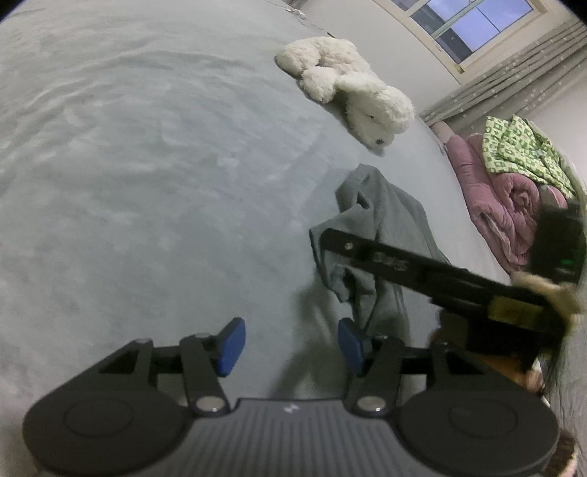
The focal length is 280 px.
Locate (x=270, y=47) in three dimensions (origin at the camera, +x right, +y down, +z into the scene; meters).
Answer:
(-0.044, -0.386, 0.456)

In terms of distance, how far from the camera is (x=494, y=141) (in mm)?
889

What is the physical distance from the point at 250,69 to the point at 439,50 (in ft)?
7.597

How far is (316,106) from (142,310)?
1.291ft

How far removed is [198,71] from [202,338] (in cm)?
30.4

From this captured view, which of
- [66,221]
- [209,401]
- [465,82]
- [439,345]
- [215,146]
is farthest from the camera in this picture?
[465,82]

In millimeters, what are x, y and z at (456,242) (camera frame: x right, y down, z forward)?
(378, 3, 558)

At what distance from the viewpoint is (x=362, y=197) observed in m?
0.305

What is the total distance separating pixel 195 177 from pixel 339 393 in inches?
7.68

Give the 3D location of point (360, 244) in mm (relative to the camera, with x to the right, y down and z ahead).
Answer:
(44, 3, 177)

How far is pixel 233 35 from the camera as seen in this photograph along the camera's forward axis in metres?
0.393

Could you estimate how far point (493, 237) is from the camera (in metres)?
0.837

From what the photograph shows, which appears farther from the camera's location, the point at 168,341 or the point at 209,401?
the point at 168,341

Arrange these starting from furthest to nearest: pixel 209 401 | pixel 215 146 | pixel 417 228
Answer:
pixel 417 228, pixel 215 146, pixel 209 401

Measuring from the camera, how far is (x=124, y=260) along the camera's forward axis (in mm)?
136

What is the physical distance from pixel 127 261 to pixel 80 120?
5.03 inches

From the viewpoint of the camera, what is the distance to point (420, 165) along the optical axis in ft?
2.179

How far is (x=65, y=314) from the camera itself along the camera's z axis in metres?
0.101

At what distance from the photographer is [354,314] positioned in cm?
23.1

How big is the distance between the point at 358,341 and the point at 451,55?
8.807ft

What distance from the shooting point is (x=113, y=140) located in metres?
0.163

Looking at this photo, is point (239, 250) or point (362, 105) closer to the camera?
point (239, 250)

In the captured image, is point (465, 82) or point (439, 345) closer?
point (439, 345)
